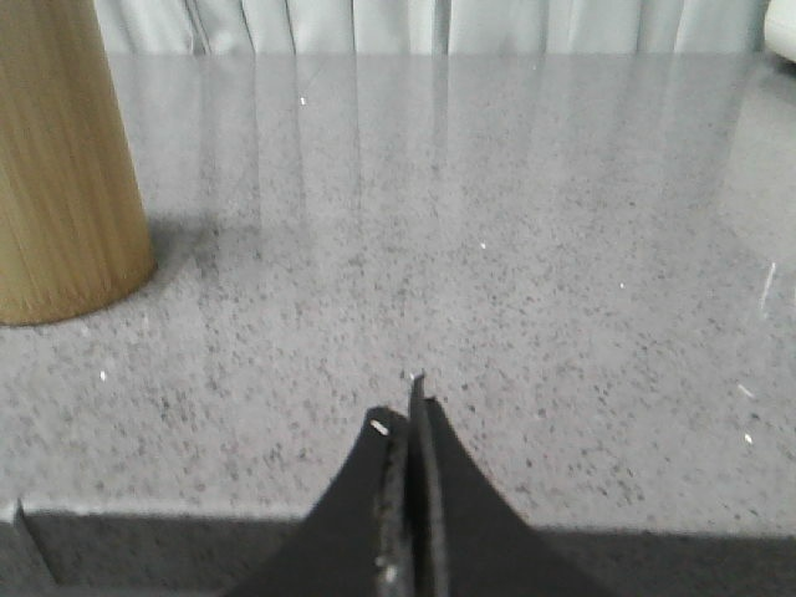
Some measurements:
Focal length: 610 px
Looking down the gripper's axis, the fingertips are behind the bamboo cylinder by 0.14 meters.
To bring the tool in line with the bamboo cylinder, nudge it left.
